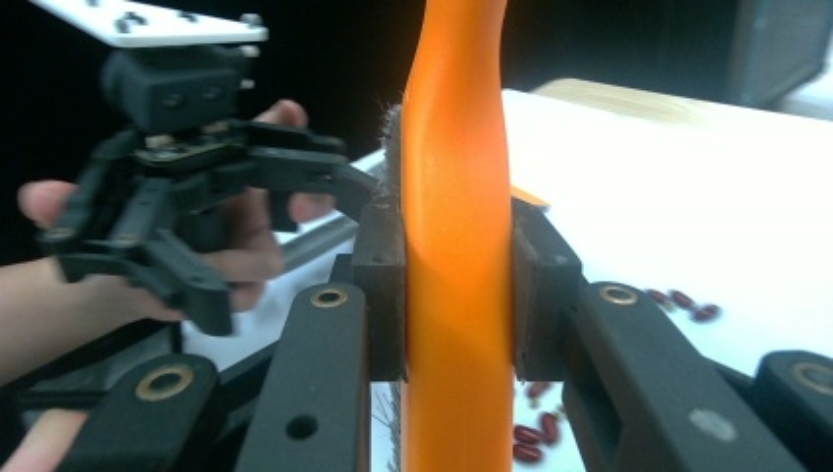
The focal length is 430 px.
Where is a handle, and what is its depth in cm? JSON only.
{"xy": [456, 244], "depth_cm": 7.8}
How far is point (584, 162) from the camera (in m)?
0.416
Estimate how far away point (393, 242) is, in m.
0.082
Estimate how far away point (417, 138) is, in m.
0.079
